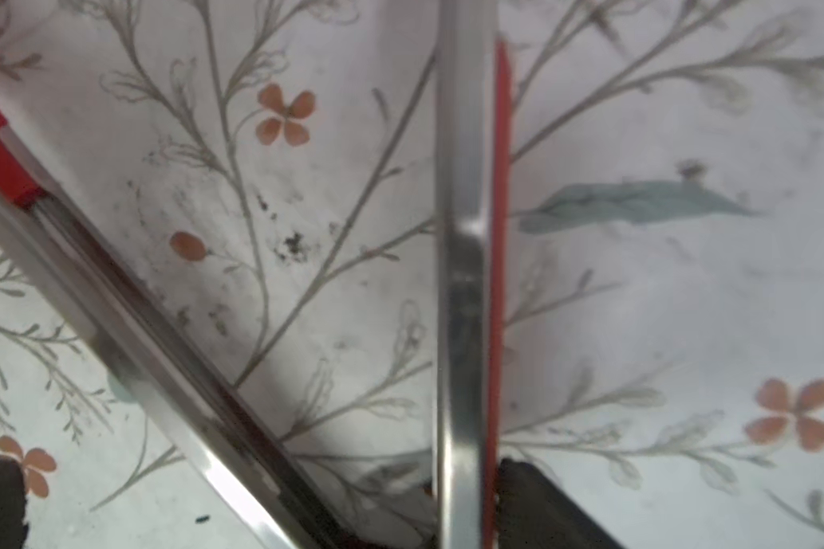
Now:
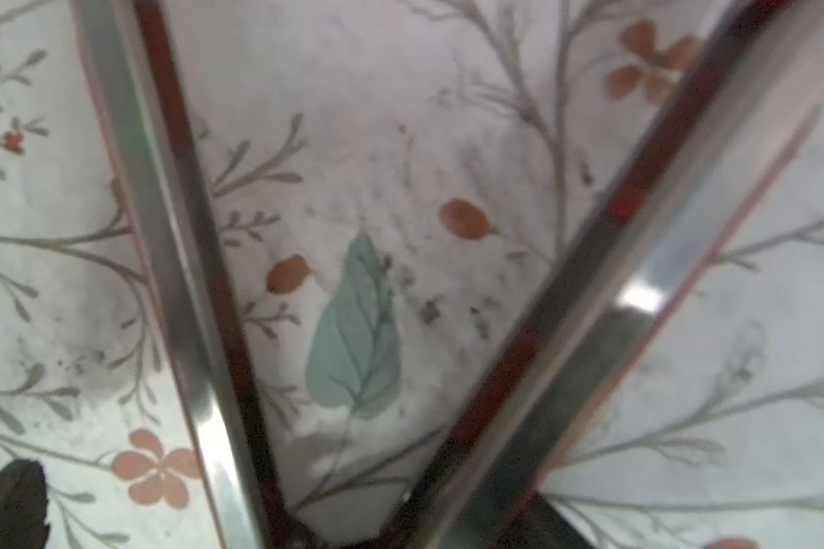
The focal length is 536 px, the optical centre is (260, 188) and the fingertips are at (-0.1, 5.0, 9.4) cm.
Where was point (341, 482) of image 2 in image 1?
[152, 462]
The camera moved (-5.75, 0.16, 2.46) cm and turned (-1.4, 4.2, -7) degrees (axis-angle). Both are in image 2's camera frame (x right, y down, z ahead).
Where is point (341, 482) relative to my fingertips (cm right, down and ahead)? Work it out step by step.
Same point in image 1: (152, 462)
Lens distortion: small
Corrected for the turn = (152, 462) rotated by (1.4, -4.2, 7) degrees = (80, 433)
Shift in x = 80 - 341 = -261 px
Pixels from centre = 80 - 260 = -180 px
Depth = (focal length * move right - pixels from centre * move ahead) / shift = (536 * (-5.75) - (-180) * 2.46) / (-261) = (-3082 - (-442.8)) / (-261) = -2639.2 / (-261) = 10.1 cm
Right of the camera ~ 1.5 cm
Down from the camera ~ 5.2 cm
Offset = (right, down, depth) - fingertips = (1.5, 5.2, 10.1) - (-0.1, 5.0, 9.4) = (1.6, 0.2, 0.7) cm
Between the fingers? maybe
